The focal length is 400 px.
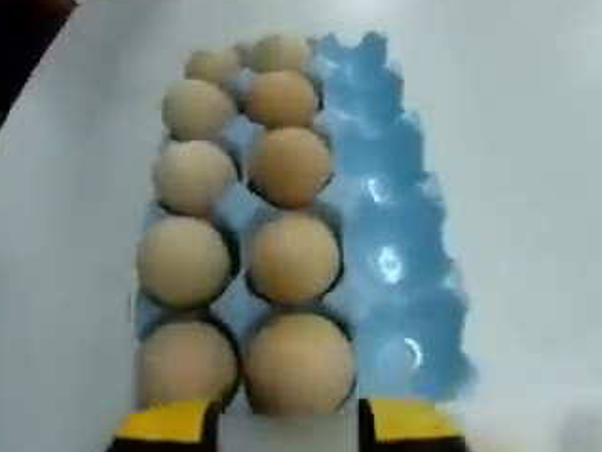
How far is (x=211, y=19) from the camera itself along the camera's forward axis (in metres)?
0.345

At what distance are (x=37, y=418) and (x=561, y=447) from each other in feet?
0.846

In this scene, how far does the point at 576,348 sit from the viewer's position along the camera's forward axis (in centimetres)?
16.6

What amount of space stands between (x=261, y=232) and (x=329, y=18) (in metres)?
0.252

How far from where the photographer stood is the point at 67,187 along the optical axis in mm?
251

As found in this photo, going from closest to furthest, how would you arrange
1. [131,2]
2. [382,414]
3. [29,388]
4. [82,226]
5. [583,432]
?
[382,414]
[583,432]
[29,388]
[82,226]
[131,2]

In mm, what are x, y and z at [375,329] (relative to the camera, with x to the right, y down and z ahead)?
(31, 43, 160)

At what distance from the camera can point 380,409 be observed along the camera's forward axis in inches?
3.83

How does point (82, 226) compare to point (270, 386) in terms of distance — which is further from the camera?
point (82, 226)

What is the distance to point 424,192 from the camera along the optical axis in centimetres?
18.3

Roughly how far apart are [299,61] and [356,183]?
9.3 centimetres

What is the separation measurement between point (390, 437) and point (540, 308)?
143 millimetres

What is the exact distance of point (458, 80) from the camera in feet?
0.881

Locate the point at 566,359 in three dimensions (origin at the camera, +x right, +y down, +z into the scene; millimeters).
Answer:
(137, 70, 164)

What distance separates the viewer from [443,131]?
244mm

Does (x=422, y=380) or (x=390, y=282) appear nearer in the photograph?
(x=422, y=380)

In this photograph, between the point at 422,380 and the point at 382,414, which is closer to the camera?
the point at 382,414

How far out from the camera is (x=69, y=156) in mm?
267

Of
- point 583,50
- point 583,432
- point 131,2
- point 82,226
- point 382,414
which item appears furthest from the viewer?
point 131,2

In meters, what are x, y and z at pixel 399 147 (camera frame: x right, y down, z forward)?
(0.053, -0.042, 0.208)

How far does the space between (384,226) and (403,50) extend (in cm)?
18.0

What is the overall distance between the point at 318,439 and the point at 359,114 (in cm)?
17.5

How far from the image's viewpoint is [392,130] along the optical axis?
0.696 feet
